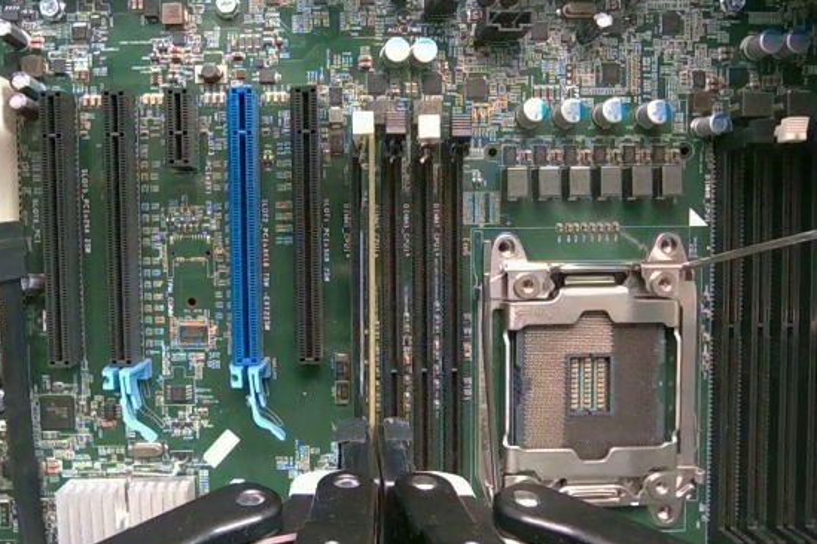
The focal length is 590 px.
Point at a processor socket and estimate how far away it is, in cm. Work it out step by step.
Location: (587, 372)
Endpoints: (478, 379), (697, 379)
Size in the image = 697 - 478 = 219 px
Actual size: about 7.7 cm
Distance = focal length * actual size / size in the image = 590 * 7.7 / 219 = 20.7 cm
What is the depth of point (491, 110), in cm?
19.9
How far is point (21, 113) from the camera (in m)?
0.19
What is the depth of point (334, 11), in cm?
19.8
